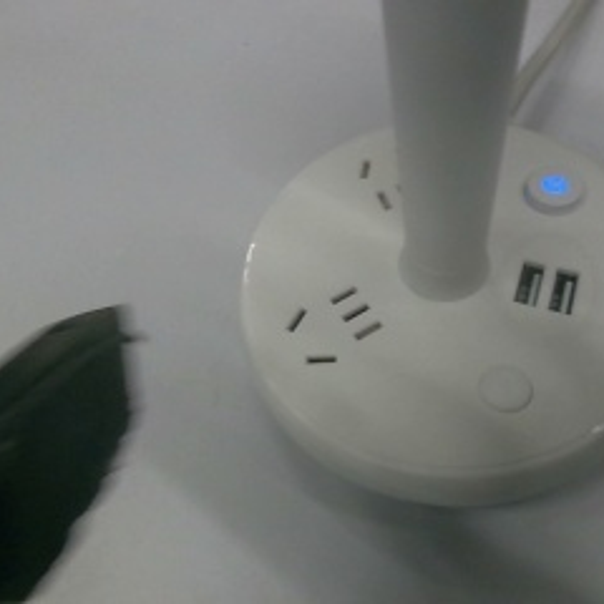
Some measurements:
Question: Pushed sideways the long way to the frame's border, which border does the blue lit button at (554, 190) hit, left or right?
Answer: Left

Question: Turning the photo upside down by flipping it top to bottom, on which side would the round white button at (509, 386) appear, right or left?
Answer: Right

Question: Sorting detections by x ascending, would the blue lit button at (554, 190) come after or before an object sitting exactly at the image centre?
Answer: After

